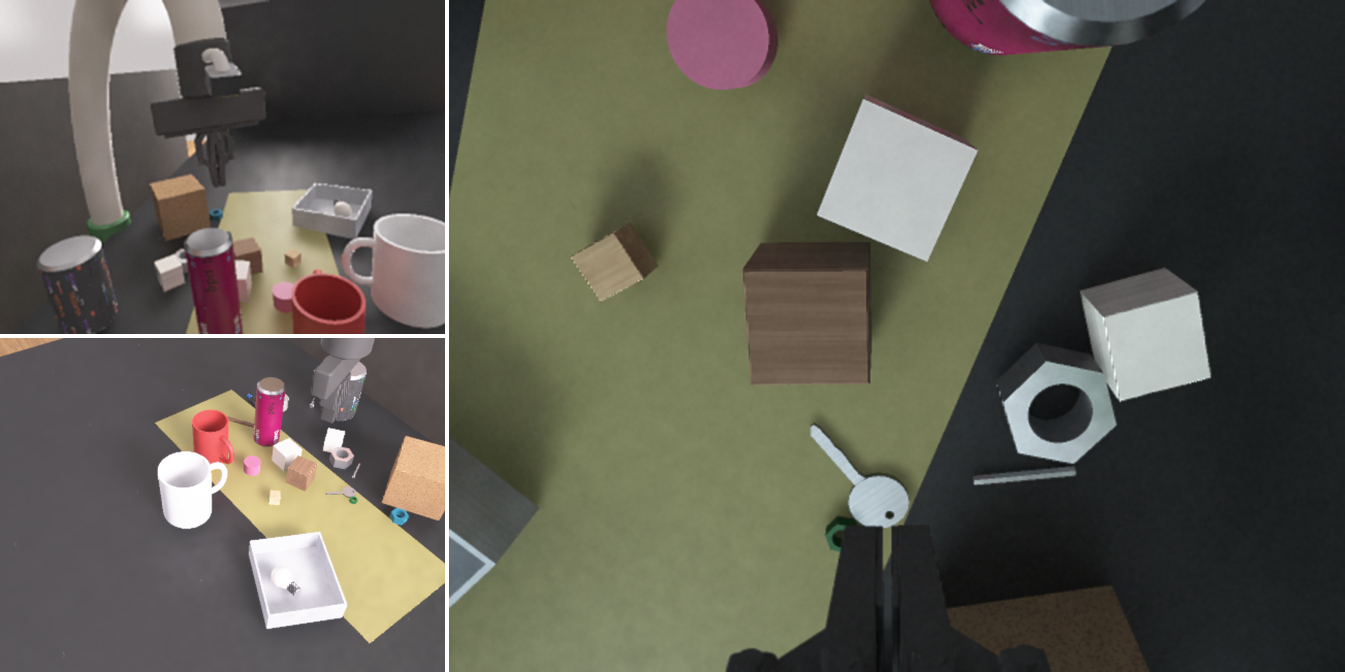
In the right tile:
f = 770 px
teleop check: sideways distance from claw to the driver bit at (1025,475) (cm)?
About 5.7cm to the right.
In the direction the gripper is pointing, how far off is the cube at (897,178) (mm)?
Close to 104mm.
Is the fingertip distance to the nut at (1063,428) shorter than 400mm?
yes
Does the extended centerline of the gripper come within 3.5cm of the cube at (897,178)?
no
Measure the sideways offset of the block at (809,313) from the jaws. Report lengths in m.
Approximately 0.025m to the left.
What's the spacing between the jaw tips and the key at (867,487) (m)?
0.152m away.
